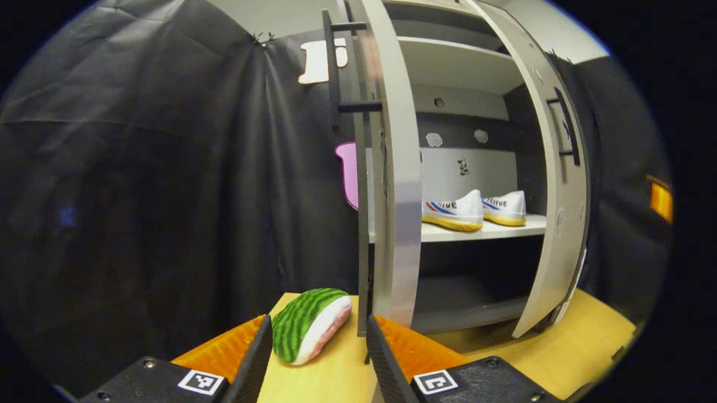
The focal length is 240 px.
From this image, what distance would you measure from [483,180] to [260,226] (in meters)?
0.785

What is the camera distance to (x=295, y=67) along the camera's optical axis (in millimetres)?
891

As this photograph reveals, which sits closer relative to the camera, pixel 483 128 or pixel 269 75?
pixel 483 128

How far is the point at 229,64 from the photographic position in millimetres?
598

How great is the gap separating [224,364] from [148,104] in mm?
519

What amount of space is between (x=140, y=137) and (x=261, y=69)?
0.802 meters

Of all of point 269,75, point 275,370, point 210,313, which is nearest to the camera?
point 275,370

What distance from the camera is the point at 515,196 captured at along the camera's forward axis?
403mm

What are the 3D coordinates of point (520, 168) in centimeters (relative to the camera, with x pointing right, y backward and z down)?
(51.1, -60.7, -12.3)

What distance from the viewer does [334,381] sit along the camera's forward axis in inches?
13.12

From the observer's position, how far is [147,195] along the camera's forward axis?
310mm

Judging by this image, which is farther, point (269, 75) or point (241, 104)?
point (269, 75)

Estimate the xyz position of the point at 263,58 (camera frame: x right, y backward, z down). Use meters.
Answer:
(-0.417, -0.881, -0.804)

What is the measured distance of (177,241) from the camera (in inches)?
15.36

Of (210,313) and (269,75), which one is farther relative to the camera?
(269,75)

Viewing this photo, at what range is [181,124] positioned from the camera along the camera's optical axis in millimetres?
406

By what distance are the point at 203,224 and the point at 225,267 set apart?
168mm

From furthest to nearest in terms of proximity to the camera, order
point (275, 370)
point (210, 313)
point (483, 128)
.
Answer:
point (483, 128)
point (210, 313)
point (275, 370)

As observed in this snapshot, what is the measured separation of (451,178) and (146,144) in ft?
2.479

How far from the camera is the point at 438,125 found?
0.640m

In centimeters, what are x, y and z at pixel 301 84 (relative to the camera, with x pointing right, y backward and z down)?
(-22.4, -88.9, -58.3)

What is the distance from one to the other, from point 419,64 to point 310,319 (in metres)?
0.712

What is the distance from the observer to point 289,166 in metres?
0.911
